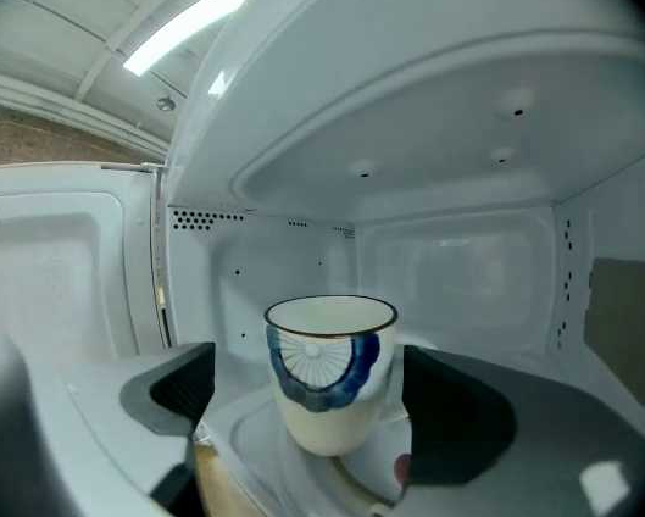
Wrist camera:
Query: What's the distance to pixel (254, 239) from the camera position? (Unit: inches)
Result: I'd estimate 6.5 in.
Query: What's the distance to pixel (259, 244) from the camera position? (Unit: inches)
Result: I'd estimate 6.7 in.
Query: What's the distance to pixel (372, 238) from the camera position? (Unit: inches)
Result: I'd estimate 11.4 in.
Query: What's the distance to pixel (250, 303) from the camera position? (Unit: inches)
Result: I'd estimate 6.4 in.
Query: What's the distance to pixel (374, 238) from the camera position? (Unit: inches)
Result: I'd estimate 11.3 in.
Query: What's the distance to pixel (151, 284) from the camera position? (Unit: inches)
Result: I'd estimate 3.8 in.
